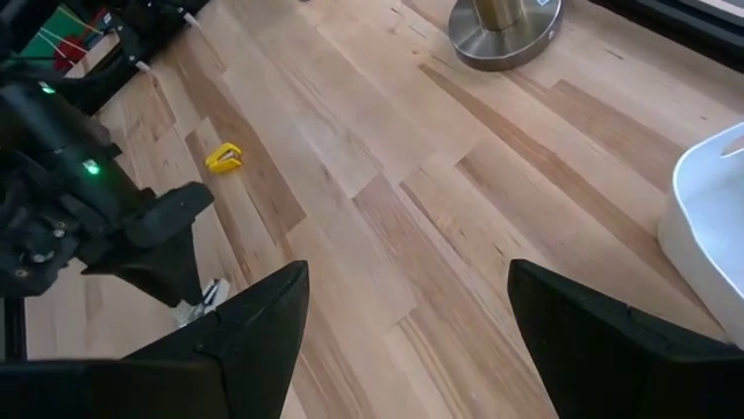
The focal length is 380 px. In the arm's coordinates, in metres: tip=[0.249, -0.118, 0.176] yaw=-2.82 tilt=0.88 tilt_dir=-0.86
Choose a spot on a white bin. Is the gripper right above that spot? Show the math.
White bin: pixel (701, 191)
Spot straight below the gripper: (506, 337)
Gap right in the image: about 0.132 m
Gap up in the image: about 0.081 m
Image right, in the arm's axes = (cos(yaw), sin(yaw)) = (cos(-2.82), sin(-2.82)) = (-0.949, -0.316)
Image up, in the arm's axes = (-sin(yaw), cos(yaw)) = (0.316, -0.949)
Move = gap right * image right + gap up * image up = 0.132 * (-0.949, -0.316) + 0.081 * (0.316, -0.949) = (-0.100, -0.119) m
Goal = tip + move = (0.249, -0.118) + (-0.100, -0.119) = (0.149, -0.237) m
Distance to move = sqrt((-0.100)^2 + (-0.119)^2) = 0.155 m
Lined up (within 0.02 m)? 0.155 >= 0.02, so no
